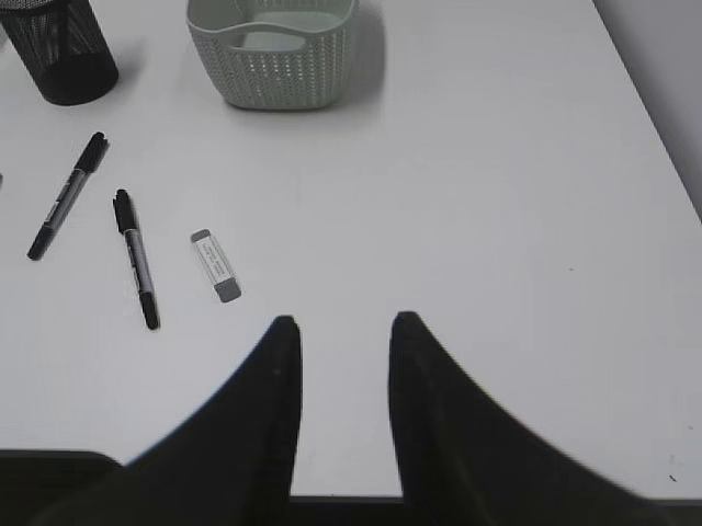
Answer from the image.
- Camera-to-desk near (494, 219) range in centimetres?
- 42.6 centimeters
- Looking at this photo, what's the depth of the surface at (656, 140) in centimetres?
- 47.3 centimeters
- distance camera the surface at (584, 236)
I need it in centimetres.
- 41.4 centimeters
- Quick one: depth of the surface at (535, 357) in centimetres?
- 35.5 centimeters
